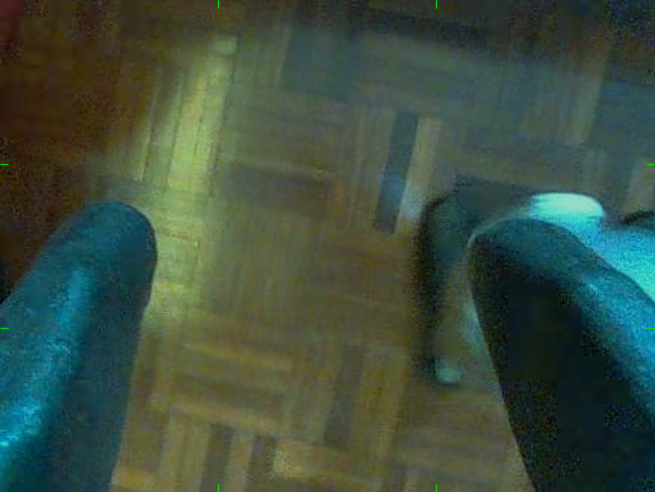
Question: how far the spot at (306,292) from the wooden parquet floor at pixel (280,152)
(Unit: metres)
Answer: 0.150

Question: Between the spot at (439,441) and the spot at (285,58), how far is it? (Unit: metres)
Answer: 0.436

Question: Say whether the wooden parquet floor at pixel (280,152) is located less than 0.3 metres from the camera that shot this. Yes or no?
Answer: No

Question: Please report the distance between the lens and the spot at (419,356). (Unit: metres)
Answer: 0.664

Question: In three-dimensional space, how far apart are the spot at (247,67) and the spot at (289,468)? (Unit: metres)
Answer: 0.435

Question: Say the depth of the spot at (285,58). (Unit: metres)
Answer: 0.608

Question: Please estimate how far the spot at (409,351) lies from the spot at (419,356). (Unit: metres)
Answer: 0.013

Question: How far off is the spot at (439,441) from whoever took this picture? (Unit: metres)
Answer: 0.678

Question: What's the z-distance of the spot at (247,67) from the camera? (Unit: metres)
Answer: 0.609

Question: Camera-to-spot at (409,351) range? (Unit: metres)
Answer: 0.661

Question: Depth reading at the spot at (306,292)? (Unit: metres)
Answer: 0.648

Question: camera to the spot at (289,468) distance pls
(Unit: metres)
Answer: 0.682

